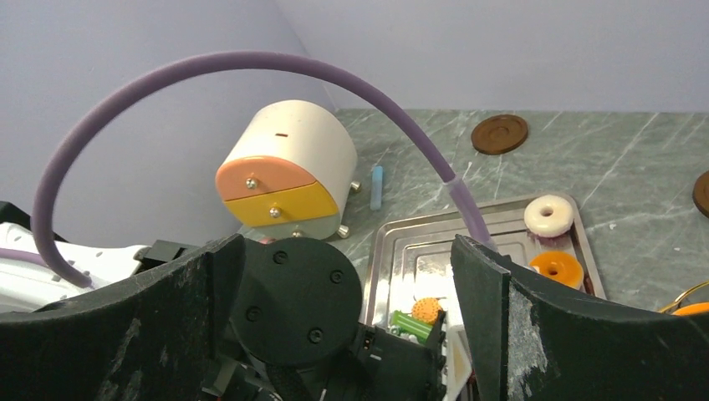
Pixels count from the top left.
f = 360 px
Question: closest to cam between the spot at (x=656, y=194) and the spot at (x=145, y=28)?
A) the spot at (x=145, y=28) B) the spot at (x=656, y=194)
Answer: B)

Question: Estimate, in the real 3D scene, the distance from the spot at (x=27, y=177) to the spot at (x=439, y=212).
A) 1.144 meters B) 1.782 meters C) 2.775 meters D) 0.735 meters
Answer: D)

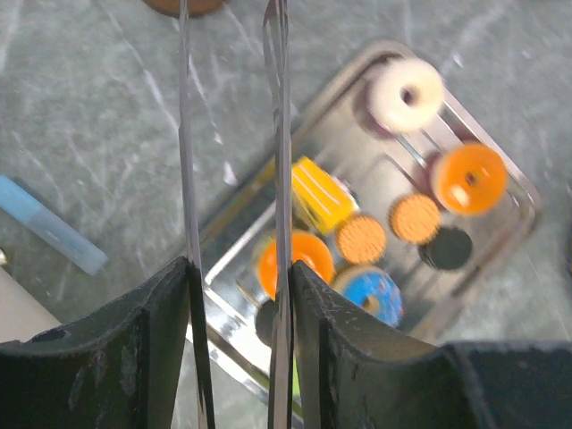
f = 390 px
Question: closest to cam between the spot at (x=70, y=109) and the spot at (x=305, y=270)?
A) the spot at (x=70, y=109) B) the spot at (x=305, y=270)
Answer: B)

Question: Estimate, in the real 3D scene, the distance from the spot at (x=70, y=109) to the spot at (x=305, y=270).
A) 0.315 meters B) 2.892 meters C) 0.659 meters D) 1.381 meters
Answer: A)

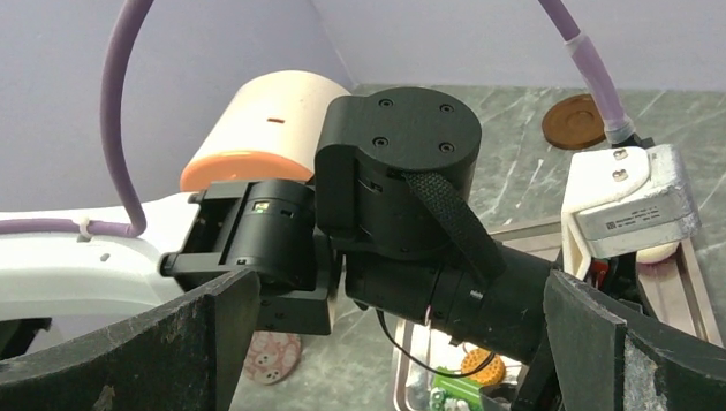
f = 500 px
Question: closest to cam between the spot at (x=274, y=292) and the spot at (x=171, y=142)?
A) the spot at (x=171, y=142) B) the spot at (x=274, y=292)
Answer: B)

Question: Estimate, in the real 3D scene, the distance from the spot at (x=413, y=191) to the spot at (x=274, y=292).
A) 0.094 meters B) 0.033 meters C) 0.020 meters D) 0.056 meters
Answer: A)

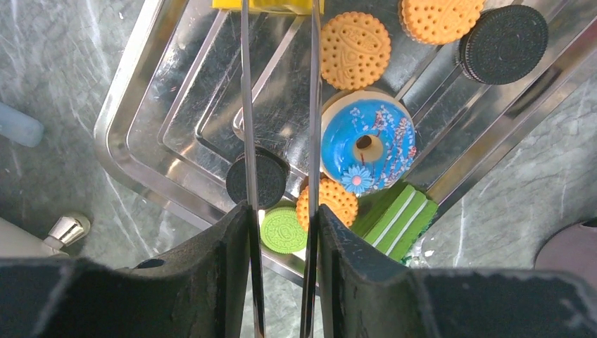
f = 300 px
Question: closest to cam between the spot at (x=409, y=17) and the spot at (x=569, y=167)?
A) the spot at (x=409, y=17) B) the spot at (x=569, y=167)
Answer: A)

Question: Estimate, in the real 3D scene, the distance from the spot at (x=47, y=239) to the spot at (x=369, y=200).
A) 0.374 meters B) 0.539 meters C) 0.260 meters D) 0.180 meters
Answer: C)

